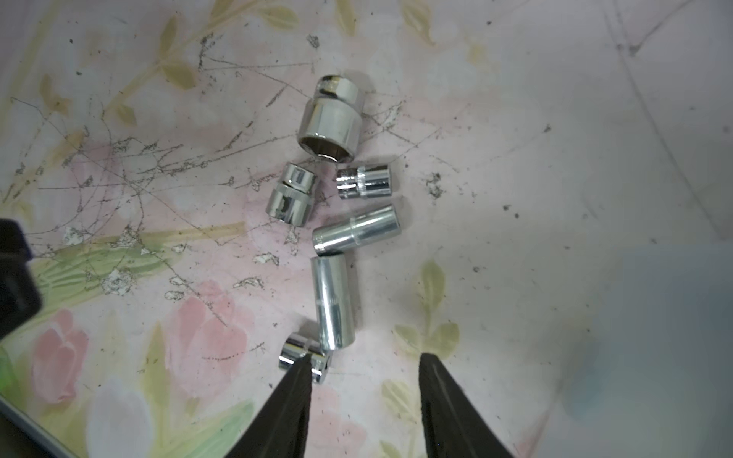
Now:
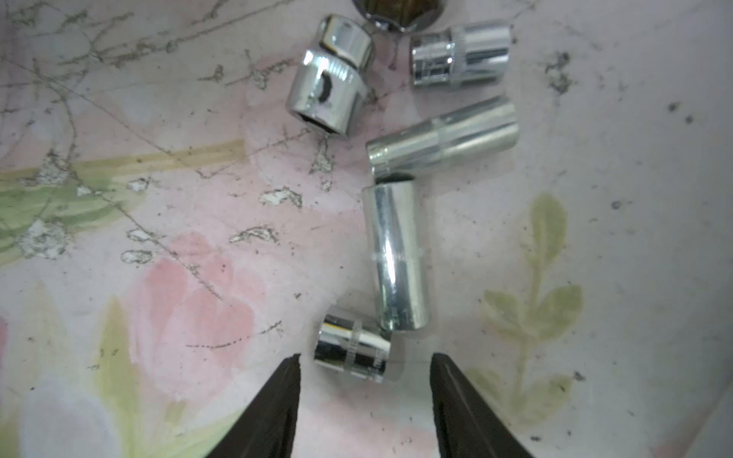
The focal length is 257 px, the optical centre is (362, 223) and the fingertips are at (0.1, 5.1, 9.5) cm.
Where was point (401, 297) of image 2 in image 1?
[335, 328]
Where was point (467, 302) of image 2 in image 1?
[384, 332]
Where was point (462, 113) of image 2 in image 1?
[366, 216]
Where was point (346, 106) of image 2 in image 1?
[300, 212]
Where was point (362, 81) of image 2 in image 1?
[309, 197]
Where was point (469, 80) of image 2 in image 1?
[371, 195]
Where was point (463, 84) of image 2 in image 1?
[369, 196]
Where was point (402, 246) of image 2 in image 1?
[335, 295]
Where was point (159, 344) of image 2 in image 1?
[185, 356]
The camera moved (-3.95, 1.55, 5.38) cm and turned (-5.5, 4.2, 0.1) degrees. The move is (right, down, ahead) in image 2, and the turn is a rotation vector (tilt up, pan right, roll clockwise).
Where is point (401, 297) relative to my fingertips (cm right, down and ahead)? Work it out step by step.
Match in image 1: (335, 328)
Lens distortion: small
Without the rotation = (335, 328) rotated by (5.5, -4.2, -0.1) degrees = (317, 301)
Parallax in x = 317 - 401 = -84 px
Pixels from centre = 317 - 362 = -45 px
Depth = (focal length · move right - pixels from centre · move ahead) / parallax = (257 · (-3.95) - (-45) · 5.38) / (-84) = (-1015.15 - (-242.1)) / (-84) = -773.05 / (-84) = 9.2 cm
Right of the camera ≈ 1.4 cm
Down from the camera ≈ 2.5 cm
From the fingertips = (right, down, depth) - fingertips = (1.4, 2.5, 9.2) - (0.1, 5.1, 9.5) = (1.3, -2.6, -0.3) cm
Is that point where the fingertips would close? no
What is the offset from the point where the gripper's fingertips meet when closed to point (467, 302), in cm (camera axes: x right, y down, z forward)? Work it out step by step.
Match in image 1: (384, 332)
Lens distortion: small
Without the rotation = (384, 332) rotated by (5.5, -4.2, -0.1) degrees = (365, 304)
Parallax in x = 365 - 467 = -102 px
Pixels from centre = 365 - 362 = 3 px
Depth = (focal length · move right - pixels from centre · move ahead) / parallax = (257 · (-3.95) - 3 · 5.38) / (-102) = (-1015.15 - 16.14) / (-102) = -1031.29 / (-102) = 10.1 cm
Right of the camera ≈ 4.1 cm
Down from the camera ≈ 2.9 cm
From the fingertips = (right, down, depth) - fingertips = (4.1, 2.9, 10.1) - (0.1, 5.1, 9.5) = (4.0, -2.2, 0.6) cm
Is that point where the fingertips would close? no
